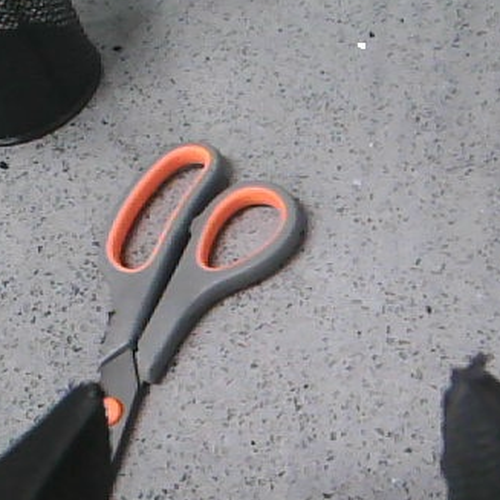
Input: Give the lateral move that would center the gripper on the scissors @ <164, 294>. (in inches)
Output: Left: 1.7 in.
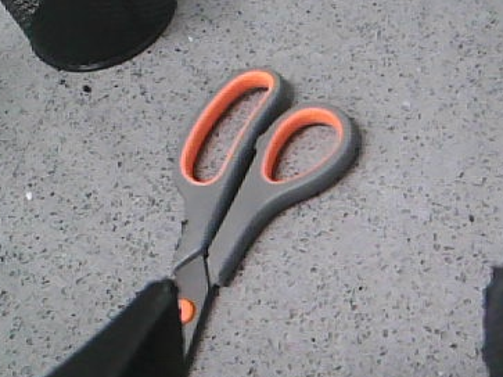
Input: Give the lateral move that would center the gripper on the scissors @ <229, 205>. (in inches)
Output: Left: 1.8 in.
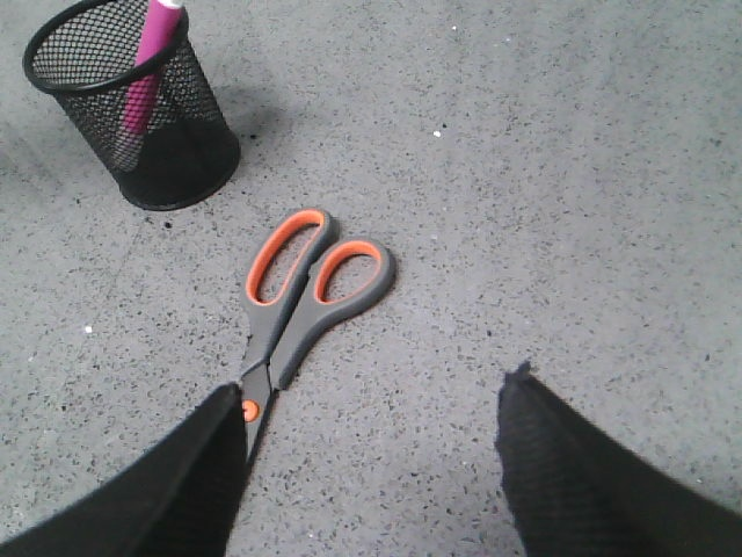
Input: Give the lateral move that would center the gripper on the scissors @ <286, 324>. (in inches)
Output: Left: 1.7 in.
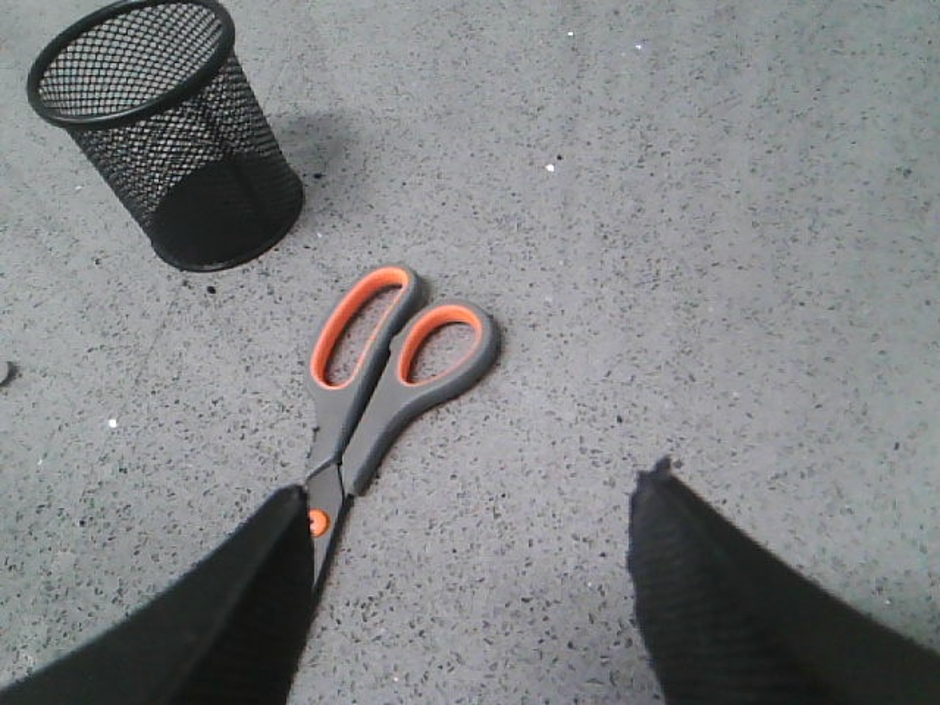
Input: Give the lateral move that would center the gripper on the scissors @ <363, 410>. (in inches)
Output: Left: 1.7 in.
